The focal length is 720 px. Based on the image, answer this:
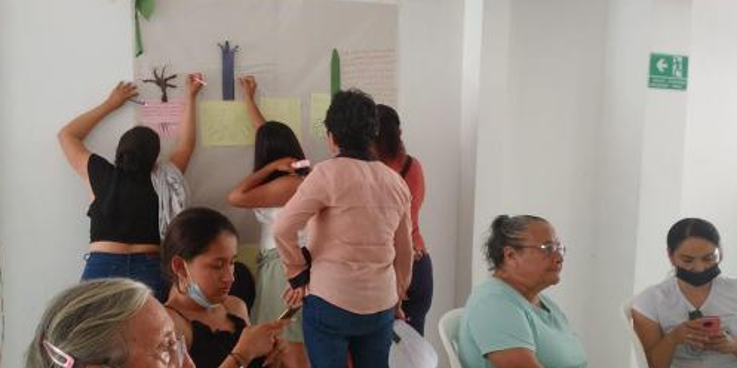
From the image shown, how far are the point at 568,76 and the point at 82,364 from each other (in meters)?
3.24

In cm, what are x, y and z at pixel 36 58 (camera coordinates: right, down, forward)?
(-124, -47, 263)

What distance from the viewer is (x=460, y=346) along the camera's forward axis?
2.10 meters

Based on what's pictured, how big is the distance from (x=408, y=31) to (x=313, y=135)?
0.68 m

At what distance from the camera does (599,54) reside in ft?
13.0

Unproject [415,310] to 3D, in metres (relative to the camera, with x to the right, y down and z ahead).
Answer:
(0.20, 0.55, 3.16)

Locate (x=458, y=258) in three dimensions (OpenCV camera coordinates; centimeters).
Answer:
(45, 37, 365)

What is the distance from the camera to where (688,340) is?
8.05 feet

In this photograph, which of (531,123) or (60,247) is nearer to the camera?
(60,247)

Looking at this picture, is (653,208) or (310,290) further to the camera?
(653,208)

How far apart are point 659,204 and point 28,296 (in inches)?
119

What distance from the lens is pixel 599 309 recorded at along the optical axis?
159 inches

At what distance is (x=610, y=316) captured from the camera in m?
3.99

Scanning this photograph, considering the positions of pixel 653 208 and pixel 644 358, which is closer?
pixel 644 358

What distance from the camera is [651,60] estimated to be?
12.3 ft

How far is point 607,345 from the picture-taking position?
158 inches

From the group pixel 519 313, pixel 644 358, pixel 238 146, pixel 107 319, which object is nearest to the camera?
pixel 107 319

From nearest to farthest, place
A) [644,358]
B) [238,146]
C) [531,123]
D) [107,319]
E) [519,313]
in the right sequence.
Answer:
[107,319], [519,313], [644,358], [238,146], [531,123]

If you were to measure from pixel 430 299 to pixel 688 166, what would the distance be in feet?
6.35

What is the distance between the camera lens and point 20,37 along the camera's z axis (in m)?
2.59

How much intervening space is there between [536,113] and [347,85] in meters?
1.05

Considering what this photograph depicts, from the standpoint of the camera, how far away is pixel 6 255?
8.64 feet

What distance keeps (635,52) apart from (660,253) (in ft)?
3.41
